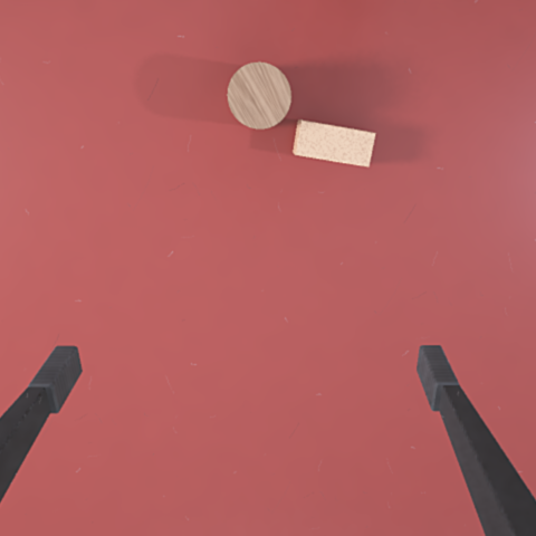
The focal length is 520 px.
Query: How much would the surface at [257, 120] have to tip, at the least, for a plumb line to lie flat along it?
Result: roughly 90°
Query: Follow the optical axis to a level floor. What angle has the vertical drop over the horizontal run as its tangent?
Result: roughly 74°
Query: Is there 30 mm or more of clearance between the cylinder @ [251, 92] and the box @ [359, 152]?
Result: no
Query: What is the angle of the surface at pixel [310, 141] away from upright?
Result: roughly 90°
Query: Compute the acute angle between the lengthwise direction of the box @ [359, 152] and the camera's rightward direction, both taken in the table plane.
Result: roughly 9°
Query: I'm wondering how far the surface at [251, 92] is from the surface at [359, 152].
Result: roughly 109 mm
